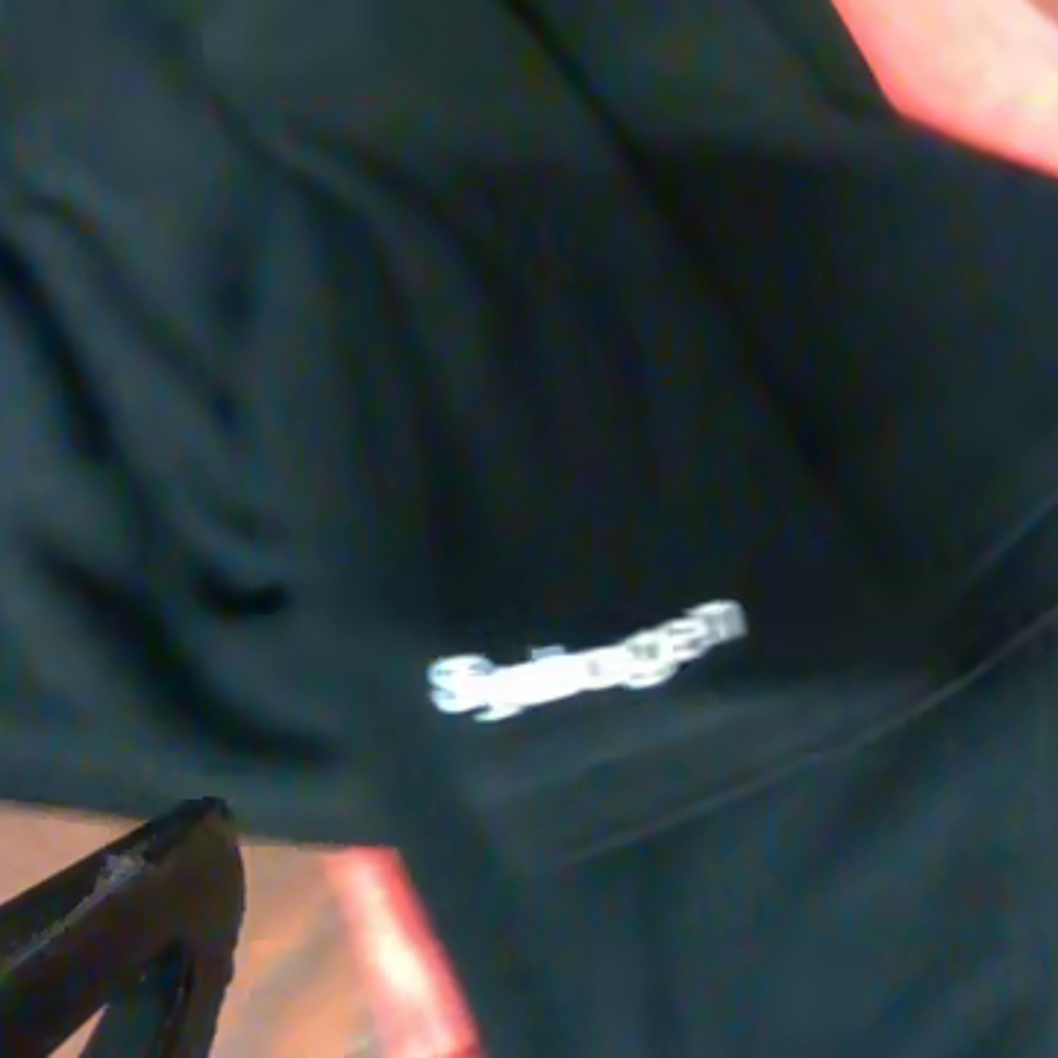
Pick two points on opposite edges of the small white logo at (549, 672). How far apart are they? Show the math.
Physical size: about 6.0 cm
Edges: (432, 697), (746, 631)
Size in the image = sqrt((746 - 432)^2 + (697 - 631)^2) = 321 px
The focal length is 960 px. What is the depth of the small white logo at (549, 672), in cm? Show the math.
Depth = focal length * physical size / size in the image = 960 * 6.0 / 321 = 17.9 cm
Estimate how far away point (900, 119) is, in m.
0.19
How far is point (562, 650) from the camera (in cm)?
17.6
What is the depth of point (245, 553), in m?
0.20
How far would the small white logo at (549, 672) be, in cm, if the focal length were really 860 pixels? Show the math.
Depth = focal length * physical size / size in the image = 860 * 6.0 / 321 = 16.1 cm
